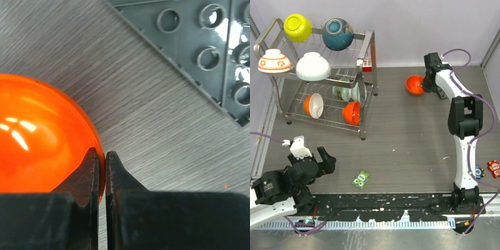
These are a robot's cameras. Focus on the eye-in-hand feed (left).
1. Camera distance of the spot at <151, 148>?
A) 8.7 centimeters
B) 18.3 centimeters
B)
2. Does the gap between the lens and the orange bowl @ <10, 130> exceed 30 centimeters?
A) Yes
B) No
B)
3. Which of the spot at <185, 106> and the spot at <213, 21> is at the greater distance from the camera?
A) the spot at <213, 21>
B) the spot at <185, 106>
B)
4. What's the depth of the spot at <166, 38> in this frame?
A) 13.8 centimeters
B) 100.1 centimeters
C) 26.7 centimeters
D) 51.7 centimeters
A)
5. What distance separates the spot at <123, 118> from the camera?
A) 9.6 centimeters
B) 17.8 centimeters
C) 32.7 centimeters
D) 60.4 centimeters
B)
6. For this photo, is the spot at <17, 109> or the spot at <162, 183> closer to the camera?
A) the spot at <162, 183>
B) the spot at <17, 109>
B)
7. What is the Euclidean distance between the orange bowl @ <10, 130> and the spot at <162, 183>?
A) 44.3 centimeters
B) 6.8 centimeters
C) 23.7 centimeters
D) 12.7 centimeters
D)
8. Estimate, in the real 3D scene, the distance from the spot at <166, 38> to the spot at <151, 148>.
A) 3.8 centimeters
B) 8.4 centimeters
B)
